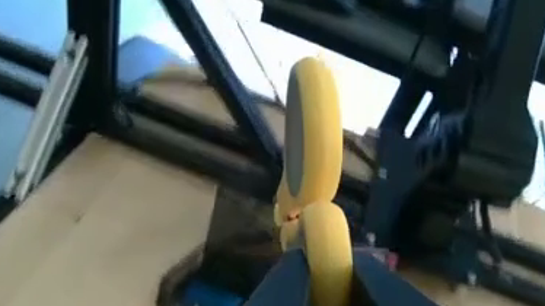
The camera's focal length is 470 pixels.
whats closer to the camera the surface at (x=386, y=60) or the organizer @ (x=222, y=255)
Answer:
the organizer @ (x=222, y=255)
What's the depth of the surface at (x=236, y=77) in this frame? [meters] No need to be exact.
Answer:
approx. 0.42 meters
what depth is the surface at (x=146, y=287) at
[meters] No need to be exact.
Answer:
approx. 0.38 meters
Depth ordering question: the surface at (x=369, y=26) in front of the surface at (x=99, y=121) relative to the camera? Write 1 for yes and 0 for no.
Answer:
0
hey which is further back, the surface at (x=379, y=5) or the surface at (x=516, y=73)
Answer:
the surface at (x=379, y=5)
